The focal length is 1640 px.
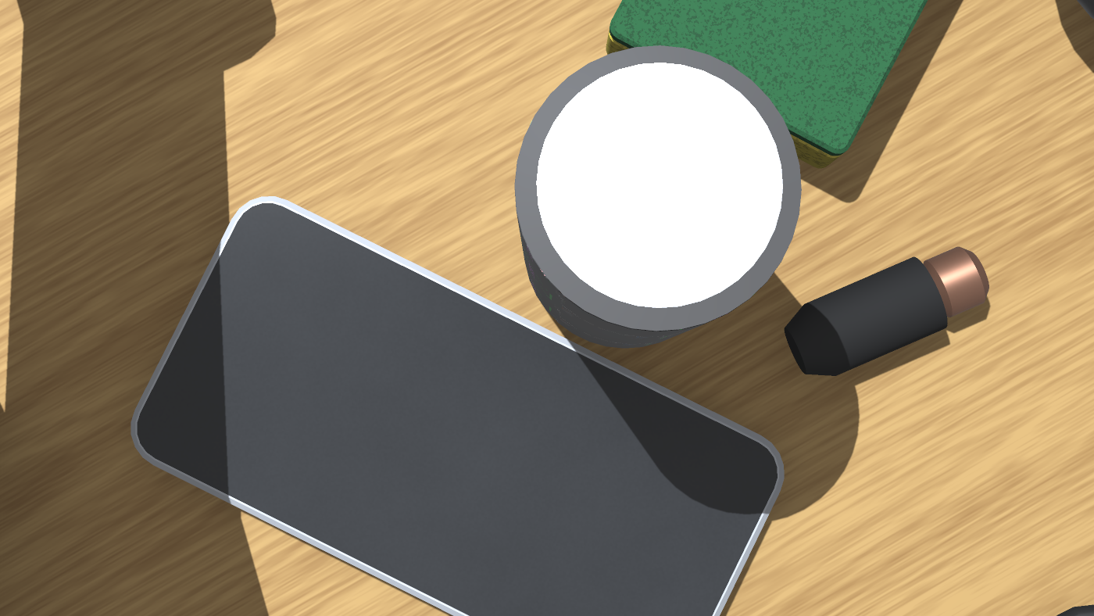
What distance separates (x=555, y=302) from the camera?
0.35 m

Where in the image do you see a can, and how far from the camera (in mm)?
(654, 195), 299 mm

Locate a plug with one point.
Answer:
(884, 311)

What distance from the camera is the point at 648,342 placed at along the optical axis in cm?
37.6

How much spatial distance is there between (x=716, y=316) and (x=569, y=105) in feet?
0.15

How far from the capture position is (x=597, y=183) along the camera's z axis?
299 mm

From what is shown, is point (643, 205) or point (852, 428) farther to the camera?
point (852, 428)

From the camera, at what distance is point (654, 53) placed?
0.991ft

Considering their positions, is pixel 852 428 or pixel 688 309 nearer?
pixel 688 309

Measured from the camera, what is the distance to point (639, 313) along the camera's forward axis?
0.980 feet

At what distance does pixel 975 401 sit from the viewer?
16.95 inches

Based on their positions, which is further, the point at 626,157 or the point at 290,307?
the point at 290,307

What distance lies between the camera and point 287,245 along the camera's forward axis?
42.4cm

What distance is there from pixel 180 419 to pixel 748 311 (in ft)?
0.49

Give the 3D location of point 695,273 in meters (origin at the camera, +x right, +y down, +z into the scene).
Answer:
(0.027, -0.006, 0.298)

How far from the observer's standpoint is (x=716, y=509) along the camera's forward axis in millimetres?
421

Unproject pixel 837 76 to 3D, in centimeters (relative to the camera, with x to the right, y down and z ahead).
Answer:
(7.2, -5.7, 40.5)

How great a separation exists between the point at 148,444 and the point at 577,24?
0.516ft

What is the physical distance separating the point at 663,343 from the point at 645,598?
0.07 metres
